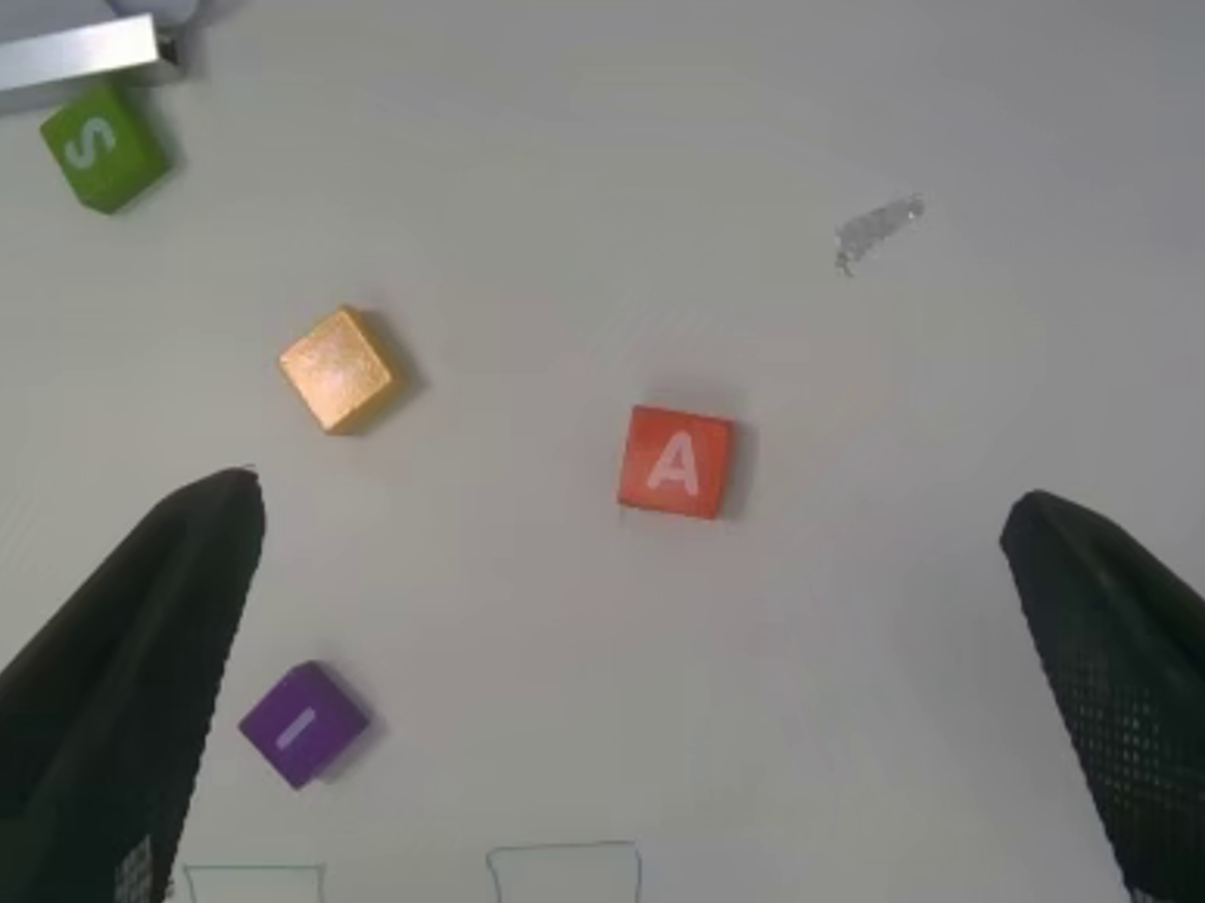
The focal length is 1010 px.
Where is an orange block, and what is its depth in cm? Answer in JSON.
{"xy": [680, 443], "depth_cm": 30.0}
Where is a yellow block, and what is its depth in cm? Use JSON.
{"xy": [334, 365], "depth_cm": 31.7}
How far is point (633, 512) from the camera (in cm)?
31.9
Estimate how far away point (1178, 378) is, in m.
0.29
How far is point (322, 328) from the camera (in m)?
0.32
